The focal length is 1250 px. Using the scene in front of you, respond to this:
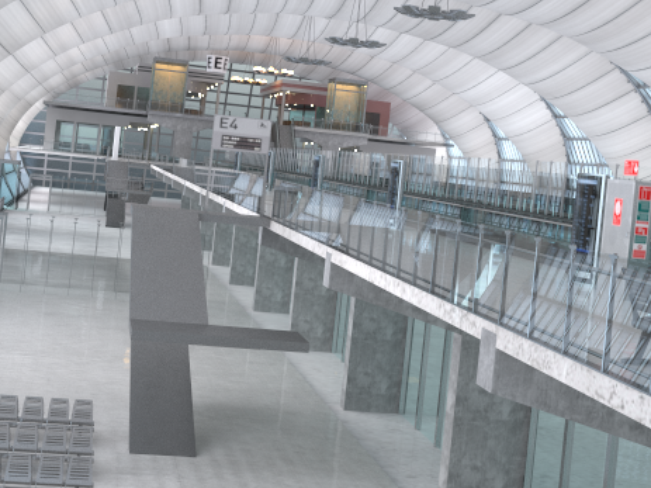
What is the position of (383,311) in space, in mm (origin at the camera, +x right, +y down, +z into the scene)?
(1584, 1838, 34477)

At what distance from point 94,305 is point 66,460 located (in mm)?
25487

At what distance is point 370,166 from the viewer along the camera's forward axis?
1961 inches

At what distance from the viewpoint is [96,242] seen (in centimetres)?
5216

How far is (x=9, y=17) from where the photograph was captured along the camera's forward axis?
62.1m

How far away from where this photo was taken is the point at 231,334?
25769 mm

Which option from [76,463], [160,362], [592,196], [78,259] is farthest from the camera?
[78,259]

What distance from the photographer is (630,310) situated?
1068 cm

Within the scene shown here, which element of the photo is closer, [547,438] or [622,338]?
[622,338]

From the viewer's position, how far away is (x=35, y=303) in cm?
4888

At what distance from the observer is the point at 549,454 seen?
78.3ft

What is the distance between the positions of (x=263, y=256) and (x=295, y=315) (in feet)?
32.9

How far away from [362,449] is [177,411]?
441cm

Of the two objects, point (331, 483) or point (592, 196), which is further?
point (331, 483)

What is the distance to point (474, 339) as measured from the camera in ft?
80.6

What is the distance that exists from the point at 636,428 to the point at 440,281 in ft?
10.7

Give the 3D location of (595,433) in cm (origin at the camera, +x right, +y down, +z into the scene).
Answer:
(467, 327, 2185)

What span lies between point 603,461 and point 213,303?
3464 cm

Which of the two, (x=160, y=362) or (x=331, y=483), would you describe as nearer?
(x=331, y=483)

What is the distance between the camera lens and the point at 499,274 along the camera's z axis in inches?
555

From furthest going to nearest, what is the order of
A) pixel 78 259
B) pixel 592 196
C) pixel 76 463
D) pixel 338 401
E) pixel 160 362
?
pixel 78 259 → pixel 338 401 → pixel 160 362 → pixel 76 463 → pixel 592 196

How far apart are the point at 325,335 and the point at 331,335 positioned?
0.66 feet

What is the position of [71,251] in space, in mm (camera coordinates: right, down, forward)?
(-10575, 271, 51997)
